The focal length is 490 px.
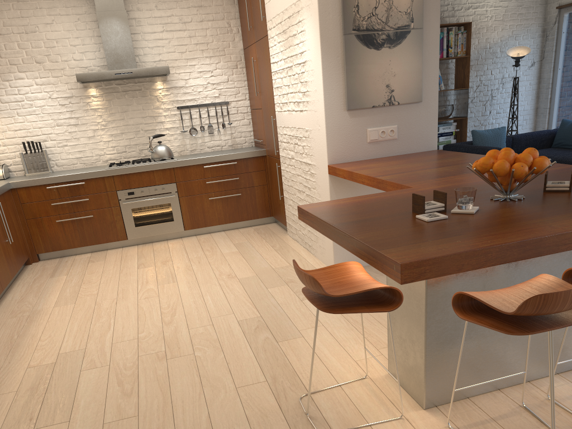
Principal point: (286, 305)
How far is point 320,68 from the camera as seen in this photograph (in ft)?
12.1

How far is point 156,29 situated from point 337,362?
15.9 ft

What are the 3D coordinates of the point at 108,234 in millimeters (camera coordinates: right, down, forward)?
(-2077, -824, 5703)

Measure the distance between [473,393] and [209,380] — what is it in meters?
1.42

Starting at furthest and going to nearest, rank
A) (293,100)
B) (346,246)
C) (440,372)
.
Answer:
1. (293,100)
2. (440,372)
3. (346,246)

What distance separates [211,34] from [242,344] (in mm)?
4404

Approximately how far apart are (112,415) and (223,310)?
4.44ft

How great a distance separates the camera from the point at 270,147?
221 inches

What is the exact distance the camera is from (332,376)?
2703 millimetres

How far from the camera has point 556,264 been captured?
2.25 meters

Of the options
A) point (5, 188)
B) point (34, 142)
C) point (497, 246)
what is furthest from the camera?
point (34, 142)

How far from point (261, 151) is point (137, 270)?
2111 millimetres

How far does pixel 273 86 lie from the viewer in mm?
5010

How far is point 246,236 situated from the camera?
5.77 metres

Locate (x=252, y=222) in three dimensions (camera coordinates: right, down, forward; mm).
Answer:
(-422, -1056, 6177)

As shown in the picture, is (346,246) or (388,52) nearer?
(346,246)

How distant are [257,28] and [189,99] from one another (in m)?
1.27

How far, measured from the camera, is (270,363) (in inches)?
115

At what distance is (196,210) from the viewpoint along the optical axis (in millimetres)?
5882

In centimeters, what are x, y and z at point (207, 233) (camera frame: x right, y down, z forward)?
(-98, -90, 607)

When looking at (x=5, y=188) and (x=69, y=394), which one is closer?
(x=69, y=394)

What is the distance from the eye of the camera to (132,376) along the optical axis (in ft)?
9.59

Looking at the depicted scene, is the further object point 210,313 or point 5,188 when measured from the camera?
point 5,188
